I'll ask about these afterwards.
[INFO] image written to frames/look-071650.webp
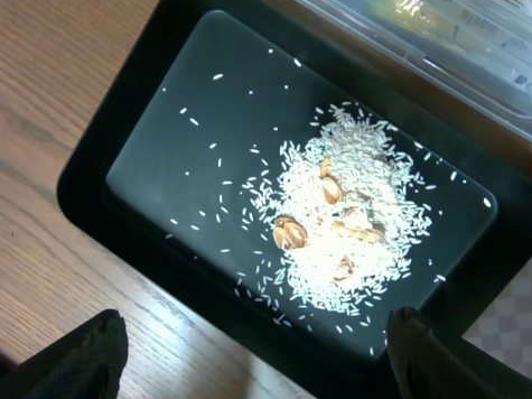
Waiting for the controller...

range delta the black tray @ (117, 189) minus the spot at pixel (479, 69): 2.0 in
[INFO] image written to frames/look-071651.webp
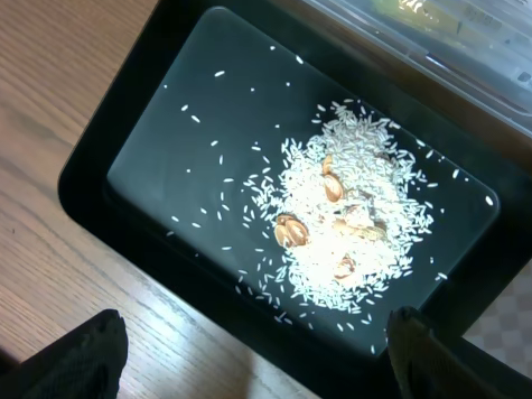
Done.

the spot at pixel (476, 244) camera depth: 10.1 in
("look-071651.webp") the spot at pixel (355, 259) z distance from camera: 10.3 in
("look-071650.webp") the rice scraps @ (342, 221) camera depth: 10.1 in
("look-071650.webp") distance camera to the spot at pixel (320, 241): 10.3 in
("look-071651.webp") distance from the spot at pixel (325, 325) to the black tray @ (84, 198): 7.9 in
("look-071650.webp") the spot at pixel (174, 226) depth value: 10.9 in
